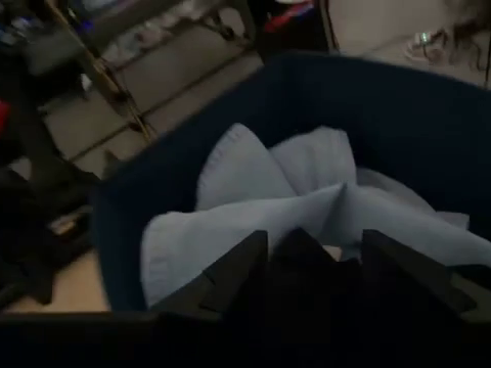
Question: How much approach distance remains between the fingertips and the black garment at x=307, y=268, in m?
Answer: 0.092

